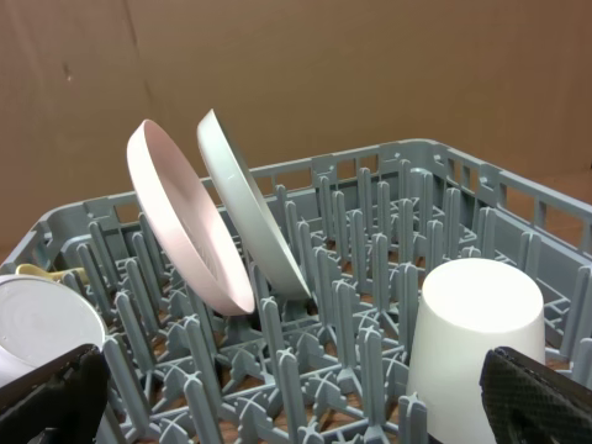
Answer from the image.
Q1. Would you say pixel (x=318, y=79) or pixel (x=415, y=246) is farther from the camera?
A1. pixel (x=318, y=79)

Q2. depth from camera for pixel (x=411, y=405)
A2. 20.1 cm

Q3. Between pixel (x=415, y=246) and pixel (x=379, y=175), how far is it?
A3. 14.6 cm

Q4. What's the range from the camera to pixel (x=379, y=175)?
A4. 55.0 cm

